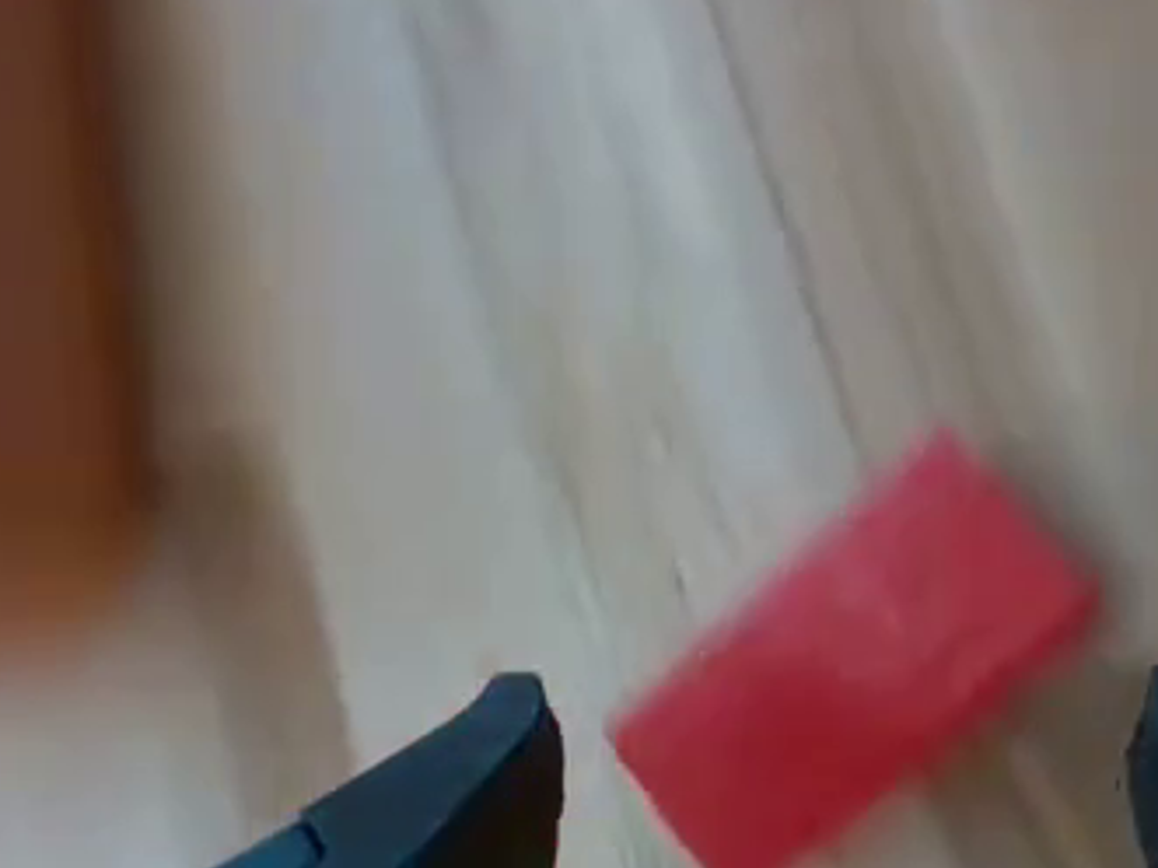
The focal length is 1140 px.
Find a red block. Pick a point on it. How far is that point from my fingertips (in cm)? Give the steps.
Where the fingertips would meet: at (843, 734), depth: about 11.0 cm
Red block: at (925, 607), depth: about 14.2 cm
Ahead = object depth - fingertip depth = 14.2 - 11.0 = 3.2 cm
Right of the fingertips: about 1.3 cm
Down from the fingertips: about -1.0 cm
Total distance = sqrt(ahead^2 + right^2 + down^2) = sqrt(3.2^2 + 1.3^2 + (-1.0)^2) = 3.6 cm
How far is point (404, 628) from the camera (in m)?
0.20
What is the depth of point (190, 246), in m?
0.22
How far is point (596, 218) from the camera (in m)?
0.20
